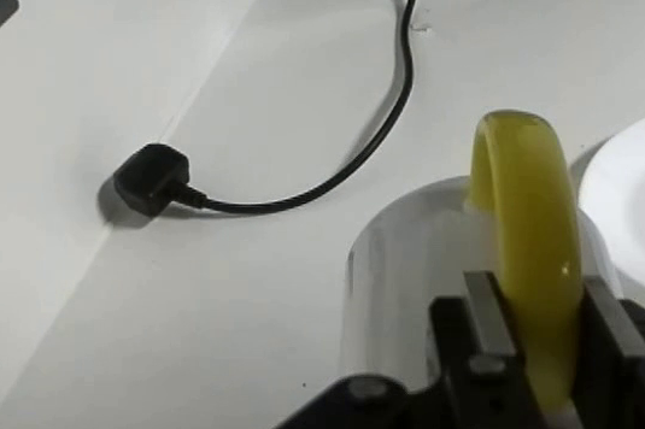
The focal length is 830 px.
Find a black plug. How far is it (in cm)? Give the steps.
Position in the image: (150, 181)
Edge pixels: (120, 198), (188, 169)
Size in the image = √((188 − 120)² + (198 − 169)²) = 74 px
Actual size ≈ 5.1 cm
Distance from the camera = focal length × actual size ÷ size in the image = 830 × 5.1 ÷ 74 = 57.2 cm
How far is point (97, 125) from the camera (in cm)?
60.1
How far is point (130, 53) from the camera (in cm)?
64.7
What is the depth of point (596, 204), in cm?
50.0
